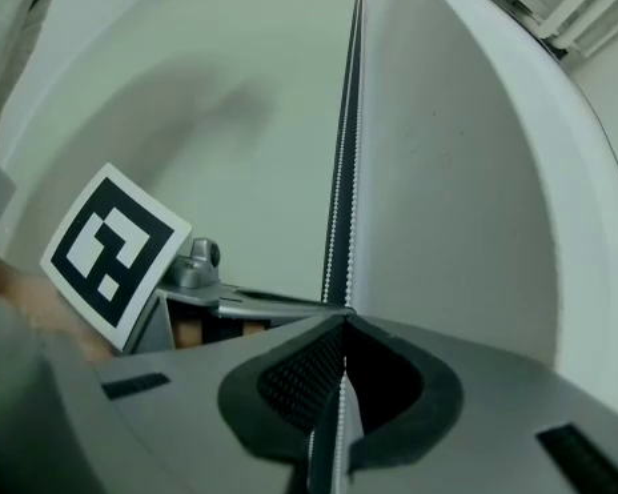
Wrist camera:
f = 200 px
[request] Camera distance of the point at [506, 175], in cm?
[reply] 4.6 cm, roughly.
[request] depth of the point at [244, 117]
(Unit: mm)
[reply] Maybe 241 mm.
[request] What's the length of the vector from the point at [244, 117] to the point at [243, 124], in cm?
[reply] Straight line: 1.2 cm.
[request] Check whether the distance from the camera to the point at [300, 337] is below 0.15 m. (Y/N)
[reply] Y
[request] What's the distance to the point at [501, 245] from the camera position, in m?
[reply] 0.060 m or so.
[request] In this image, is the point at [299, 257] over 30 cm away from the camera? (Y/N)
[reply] N
